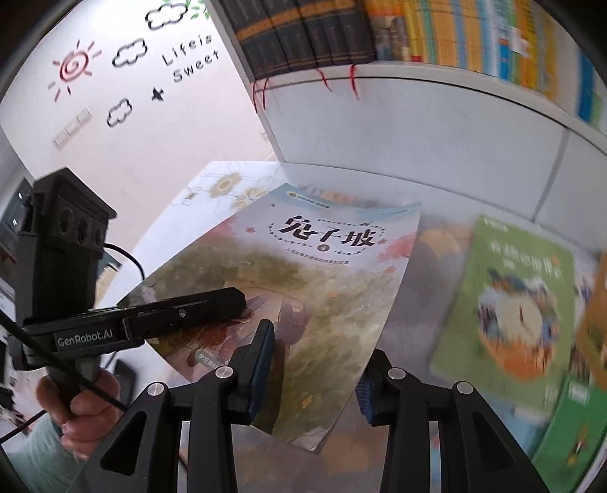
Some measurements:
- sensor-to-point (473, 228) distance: 244mm.
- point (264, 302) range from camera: 138mm.
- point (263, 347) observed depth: 87mm.
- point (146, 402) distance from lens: 50mm.
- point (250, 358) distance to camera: 81mm.
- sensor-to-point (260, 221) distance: 207mm.
